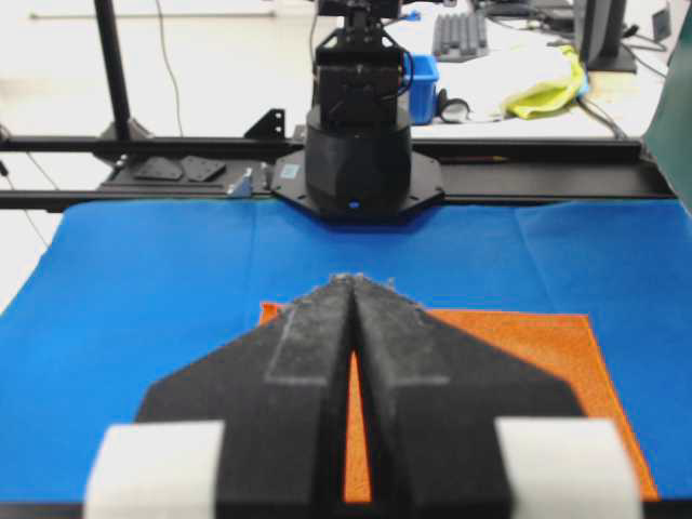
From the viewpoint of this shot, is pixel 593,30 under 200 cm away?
yes
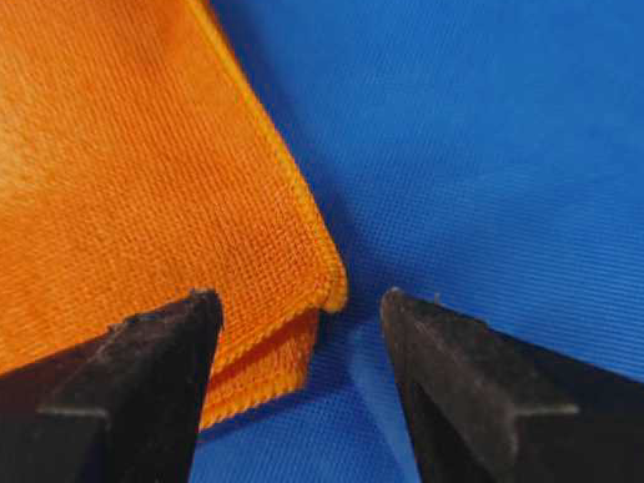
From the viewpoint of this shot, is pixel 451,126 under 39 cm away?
yes
